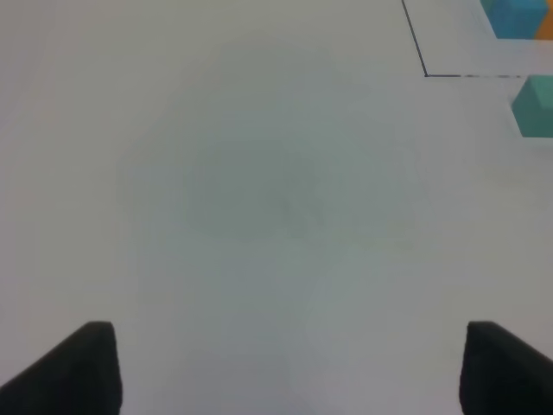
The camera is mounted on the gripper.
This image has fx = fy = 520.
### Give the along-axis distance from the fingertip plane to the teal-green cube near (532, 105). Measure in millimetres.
375 millimetres.

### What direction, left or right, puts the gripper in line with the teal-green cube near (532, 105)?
Right.

